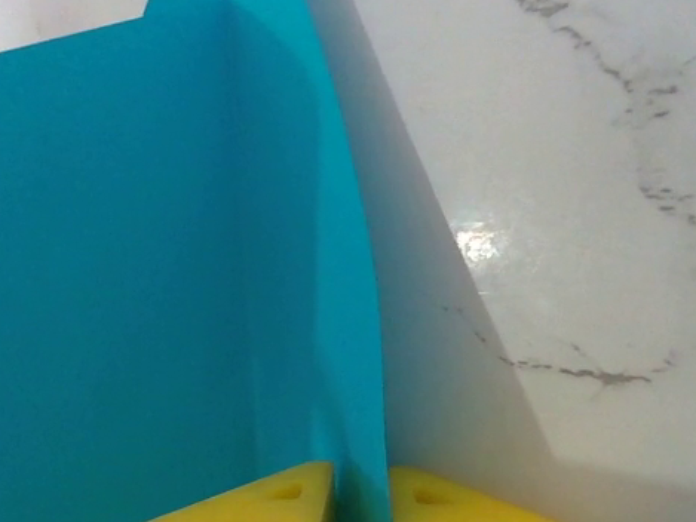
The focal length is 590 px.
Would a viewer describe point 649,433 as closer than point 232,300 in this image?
Yes

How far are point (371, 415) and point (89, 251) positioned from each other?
0.167 feet

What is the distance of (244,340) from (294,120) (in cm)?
4.1

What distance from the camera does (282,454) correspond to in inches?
4.18

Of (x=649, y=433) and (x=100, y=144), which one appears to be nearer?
(x=649, y=433)

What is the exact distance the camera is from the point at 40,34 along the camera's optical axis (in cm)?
17.1

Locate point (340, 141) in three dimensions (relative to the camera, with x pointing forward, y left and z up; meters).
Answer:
(0.090, 0.001, 0.018)

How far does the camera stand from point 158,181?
9.8cm

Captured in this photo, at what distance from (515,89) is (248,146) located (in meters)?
0.049

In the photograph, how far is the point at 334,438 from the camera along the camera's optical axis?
9.3cm

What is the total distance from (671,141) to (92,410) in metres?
0.091

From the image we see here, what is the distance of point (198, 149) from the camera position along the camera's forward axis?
102mm

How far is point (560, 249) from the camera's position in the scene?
0.074 meters

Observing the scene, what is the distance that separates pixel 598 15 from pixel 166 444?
0.304 feet

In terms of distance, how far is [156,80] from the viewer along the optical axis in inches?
3.83

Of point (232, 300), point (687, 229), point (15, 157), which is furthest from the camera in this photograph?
point (232, 300)

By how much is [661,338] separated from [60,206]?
0.085 metres

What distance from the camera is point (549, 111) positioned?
7.3 cm

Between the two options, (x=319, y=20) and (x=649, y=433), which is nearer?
(x=649, y=433)

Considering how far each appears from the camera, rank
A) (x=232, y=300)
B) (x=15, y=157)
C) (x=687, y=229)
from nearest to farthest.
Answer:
(x=687, y=229) < (x=15, y=157) < (x=232, y=300)

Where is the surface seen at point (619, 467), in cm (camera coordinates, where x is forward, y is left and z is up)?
(7.1, -3.3, -2.5)

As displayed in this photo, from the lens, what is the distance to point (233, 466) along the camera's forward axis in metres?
0.109

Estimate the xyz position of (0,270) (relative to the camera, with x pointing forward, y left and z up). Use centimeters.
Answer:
(8.6, 5.1, -0.1)
